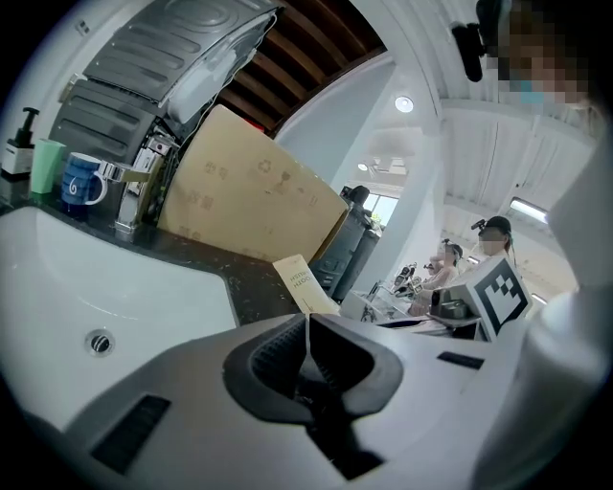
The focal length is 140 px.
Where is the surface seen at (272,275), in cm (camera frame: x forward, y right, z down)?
(35.9, -8.8, 7.7)

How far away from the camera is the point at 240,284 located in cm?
24.5

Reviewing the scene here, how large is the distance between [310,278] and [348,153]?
76.9cm

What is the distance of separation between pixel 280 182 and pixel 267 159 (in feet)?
0.214

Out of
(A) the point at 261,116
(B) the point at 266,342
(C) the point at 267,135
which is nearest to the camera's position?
(B) the point at 266,342

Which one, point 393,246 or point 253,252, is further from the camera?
point 393,246

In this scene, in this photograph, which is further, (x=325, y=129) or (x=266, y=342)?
(x=325, y=129)

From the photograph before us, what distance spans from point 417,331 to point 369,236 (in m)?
1.514

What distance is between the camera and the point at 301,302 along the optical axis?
6.88 inches

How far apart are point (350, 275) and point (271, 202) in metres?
1.336

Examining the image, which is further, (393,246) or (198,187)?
(393,246)

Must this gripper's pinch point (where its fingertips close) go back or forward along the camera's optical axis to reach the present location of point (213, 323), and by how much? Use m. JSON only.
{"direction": "forward", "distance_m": 0.029}

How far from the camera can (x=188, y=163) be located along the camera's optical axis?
0.226 m

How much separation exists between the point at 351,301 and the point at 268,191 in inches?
28.09

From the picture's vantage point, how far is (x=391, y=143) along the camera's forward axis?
3.210 metres

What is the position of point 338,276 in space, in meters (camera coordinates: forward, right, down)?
(1.247, 0.280, 0.276)

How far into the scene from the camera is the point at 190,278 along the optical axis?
0.187 meters

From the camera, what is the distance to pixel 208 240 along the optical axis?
31.9 cm

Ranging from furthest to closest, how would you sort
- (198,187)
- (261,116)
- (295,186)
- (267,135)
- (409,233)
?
(267,135) → (261,116) → (409,233) → (295,186) → (198,187)

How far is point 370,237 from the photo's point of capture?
150.5 cm

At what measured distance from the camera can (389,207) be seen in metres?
4.533

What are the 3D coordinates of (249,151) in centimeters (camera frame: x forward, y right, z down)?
(27.9, -12.9, -21.0)

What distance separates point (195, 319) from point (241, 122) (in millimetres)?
366

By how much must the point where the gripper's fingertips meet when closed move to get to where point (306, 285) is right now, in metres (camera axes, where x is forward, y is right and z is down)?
(0.080, -0.009, 0.001)

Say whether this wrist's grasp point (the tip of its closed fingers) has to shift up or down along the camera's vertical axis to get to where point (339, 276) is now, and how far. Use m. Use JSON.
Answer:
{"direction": "down", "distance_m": 0.227}

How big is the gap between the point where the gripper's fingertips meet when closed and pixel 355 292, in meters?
0.789

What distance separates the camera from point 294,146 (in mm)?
1206
